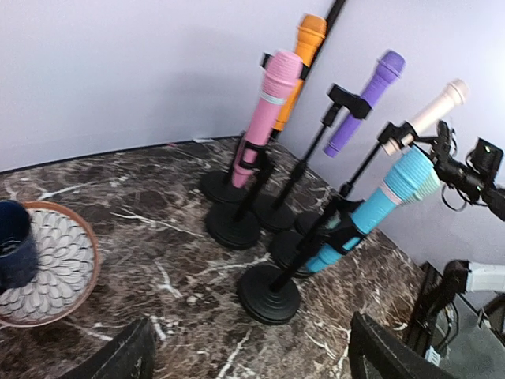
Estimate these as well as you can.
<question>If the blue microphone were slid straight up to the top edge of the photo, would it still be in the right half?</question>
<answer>yes</answer>
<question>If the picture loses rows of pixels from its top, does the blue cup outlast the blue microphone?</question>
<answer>yes</answer>
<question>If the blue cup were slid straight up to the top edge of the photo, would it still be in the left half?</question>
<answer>yes</answer>
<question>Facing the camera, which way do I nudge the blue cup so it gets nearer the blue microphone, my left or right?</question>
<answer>left</answer>
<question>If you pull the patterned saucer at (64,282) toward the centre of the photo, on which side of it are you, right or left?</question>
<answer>right</answer>
